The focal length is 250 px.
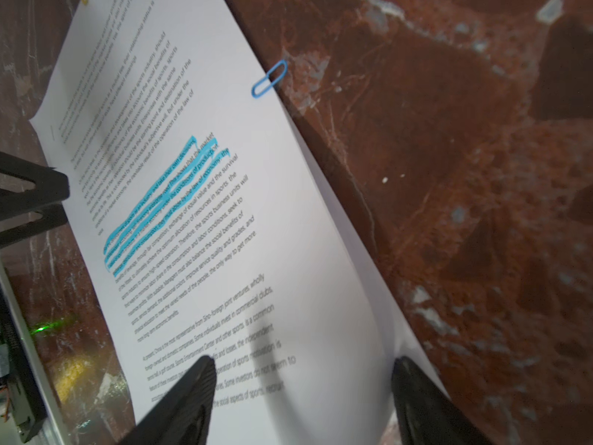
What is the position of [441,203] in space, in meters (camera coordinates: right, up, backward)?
(0.051, 0.006, -0.087)

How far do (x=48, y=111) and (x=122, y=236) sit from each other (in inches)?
5.57

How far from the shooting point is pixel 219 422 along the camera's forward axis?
0.150 metres

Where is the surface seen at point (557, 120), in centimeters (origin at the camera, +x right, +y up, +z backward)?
(7.6, 2.8, -7.1)

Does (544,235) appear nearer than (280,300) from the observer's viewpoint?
Yes

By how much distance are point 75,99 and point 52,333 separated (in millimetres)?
219

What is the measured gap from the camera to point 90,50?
0.186 metres

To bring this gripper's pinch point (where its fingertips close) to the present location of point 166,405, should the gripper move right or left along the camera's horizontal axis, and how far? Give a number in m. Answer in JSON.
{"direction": "left", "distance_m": 0.039}

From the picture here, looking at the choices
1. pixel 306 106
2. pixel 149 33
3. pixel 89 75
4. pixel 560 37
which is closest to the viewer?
pixel 560 37

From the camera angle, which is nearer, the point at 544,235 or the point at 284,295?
the point at 544,235

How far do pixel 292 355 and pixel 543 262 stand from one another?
0.103 meters

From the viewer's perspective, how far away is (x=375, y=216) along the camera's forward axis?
0.321 ft

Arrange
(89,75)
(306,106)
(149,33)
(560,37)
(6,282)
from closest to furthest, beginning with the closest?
(560,37) → (306,106) → (149,33) → (89,75) → (6,282)

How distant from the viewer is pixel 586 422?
0.073m

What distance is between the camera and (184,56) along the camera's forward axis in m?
0.141

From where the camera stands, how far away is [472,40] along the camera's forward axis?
0.080m

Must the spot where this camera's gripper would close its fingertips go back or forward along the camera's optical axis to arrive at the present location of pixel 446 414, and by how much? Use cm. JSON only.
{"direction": "back", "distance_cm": 3.0}

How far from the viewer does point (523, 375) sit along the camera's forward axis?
0.259 feet

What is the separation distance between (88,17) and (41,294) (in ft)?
0.829

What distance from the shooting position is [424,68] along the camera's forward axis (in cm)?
8.7

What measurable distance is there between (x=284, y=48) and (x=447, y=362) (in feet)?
0.444

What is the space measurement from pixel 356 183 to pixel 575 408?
0.095 m

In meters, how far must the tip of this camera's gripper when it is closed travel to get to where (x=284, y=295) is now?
0.033

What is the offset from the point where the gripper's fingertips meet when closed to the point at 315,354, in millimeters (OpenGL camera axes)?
(6, -5, -20)

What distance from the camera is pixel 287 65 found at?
11.2 centimetres

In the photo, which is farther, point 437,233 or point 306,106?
point 306,106

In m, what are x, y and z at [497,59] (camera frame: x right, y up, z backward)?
(0.063, 0.047, -0.077)
